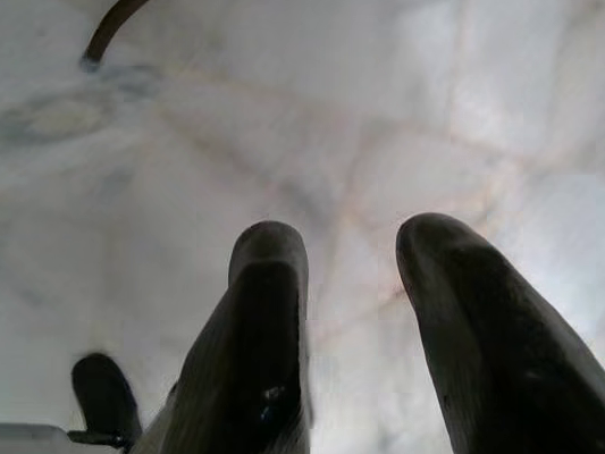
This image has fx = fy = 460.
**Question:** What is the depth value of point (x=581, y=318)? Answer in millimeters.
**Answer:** About 623 mm.

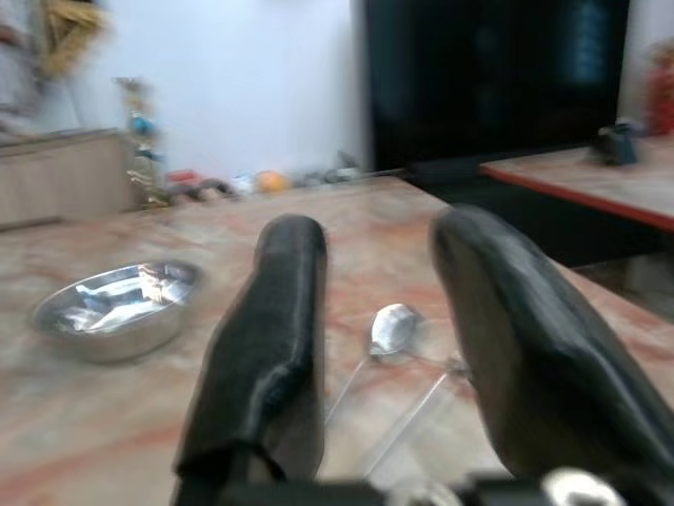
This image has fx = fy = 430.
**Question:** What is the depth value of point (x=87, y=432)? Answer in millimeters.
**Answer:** About 265 mm.

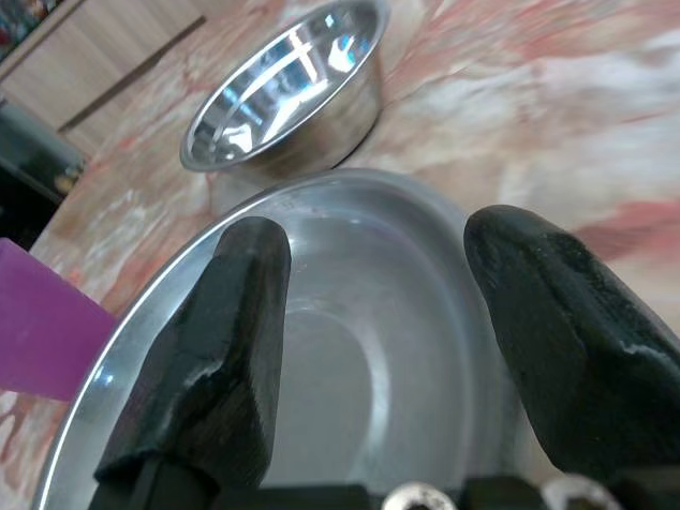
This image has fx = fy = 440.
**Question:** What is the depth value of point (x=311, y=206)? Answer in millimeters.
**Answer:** About 197 mm.

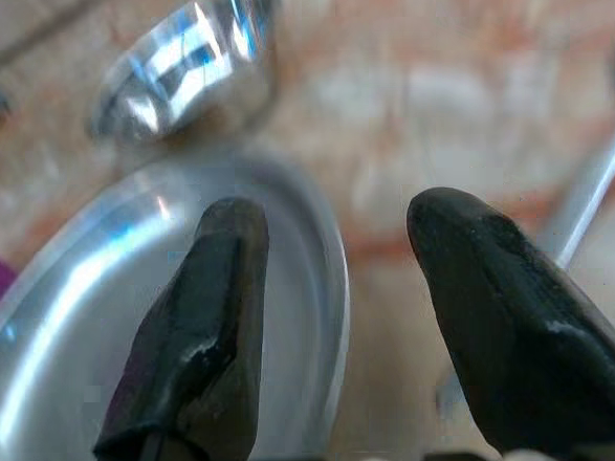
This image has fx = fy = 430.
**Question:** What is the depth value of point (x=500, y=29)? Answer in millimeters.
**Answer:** About 209 mm.

